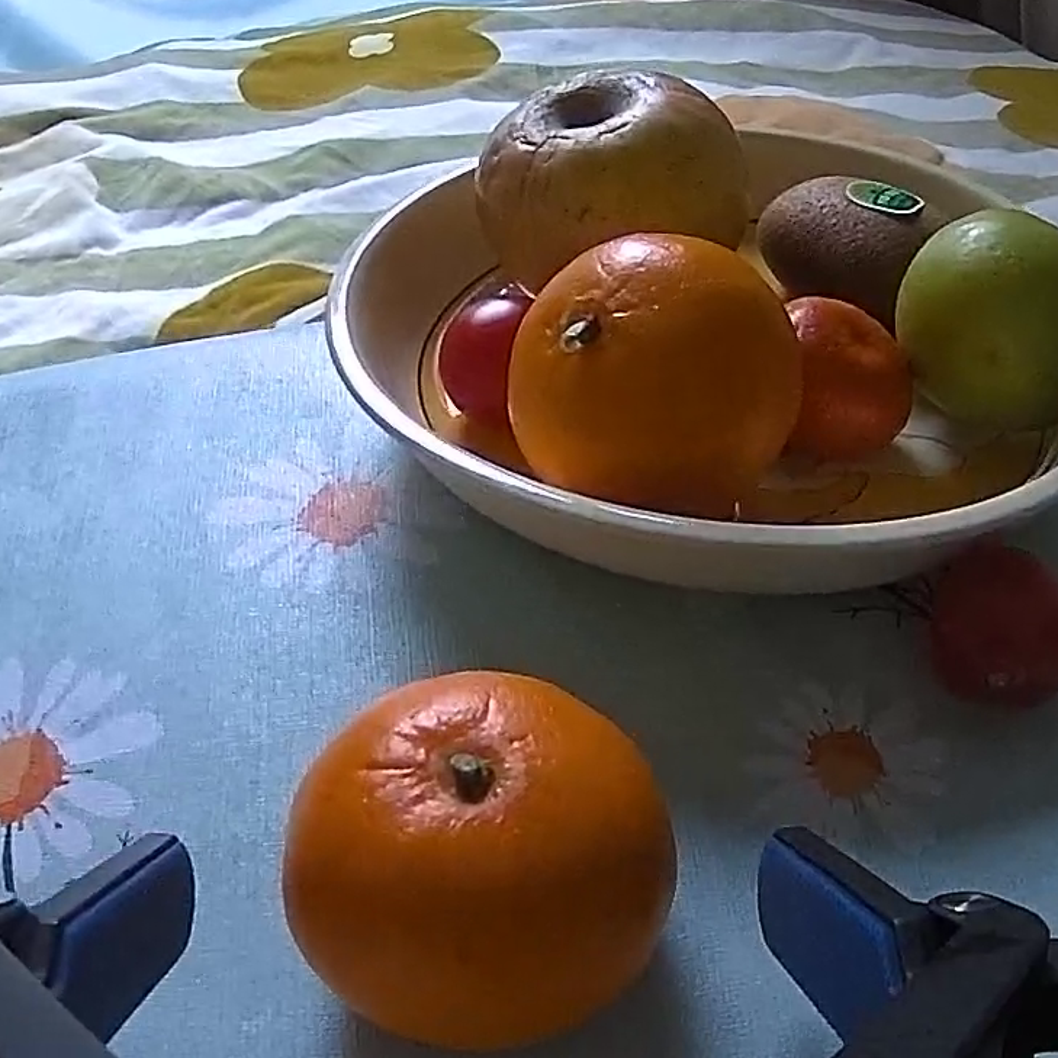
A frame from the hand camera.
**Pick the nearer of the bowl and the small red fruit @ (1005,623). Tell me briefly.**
The small red fruit is nearer.

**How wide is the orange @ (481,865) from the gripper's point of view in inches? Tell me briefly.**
I'd put it at 2.1 inches.

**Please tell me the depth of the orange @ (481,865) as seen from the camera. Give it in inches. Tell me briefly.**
Approximately 5.4 inches.

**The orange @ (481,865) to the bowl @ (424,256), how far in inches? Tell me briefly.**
roughly 8.0 inches

